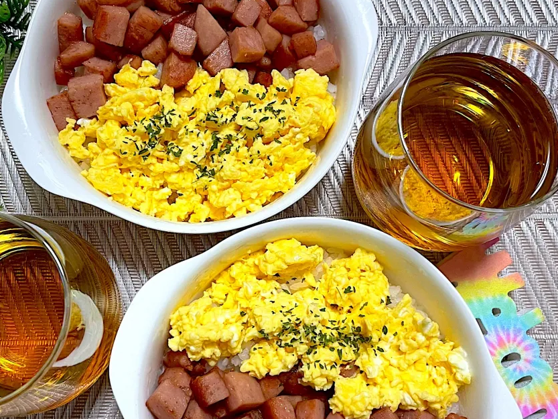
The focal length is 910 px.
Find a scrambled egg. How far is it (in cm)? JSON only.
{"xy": [324, 330], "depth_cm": 47.1}
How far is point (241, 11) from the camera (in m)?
0.493
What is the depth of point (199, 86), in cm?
49.4
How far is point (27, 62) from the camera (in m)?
0.475
